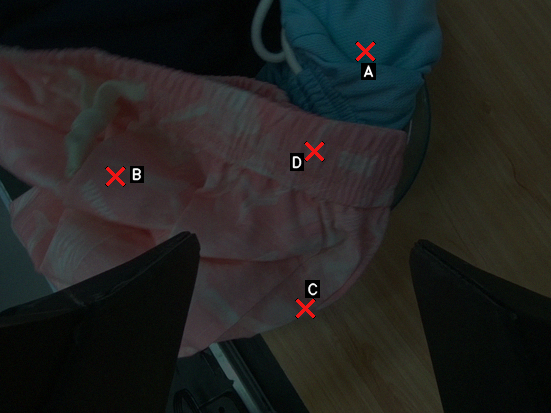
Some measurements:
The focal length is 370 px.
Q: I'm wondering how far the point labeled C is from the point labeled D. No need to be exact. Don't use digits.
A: Nine centimetres
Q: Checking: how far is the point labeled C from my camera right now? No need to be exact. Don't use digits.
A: Twenty-two centimetres
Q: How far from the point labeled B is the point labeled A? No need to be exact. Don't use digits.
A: Fifteen centimetres
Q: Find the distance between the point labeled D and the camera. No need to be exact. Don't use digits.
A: Eighteen centimetres
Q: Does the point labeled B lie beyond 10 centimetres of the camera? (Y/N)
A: Y
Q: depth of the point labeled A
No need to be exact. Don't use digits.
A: Twenty centimetres
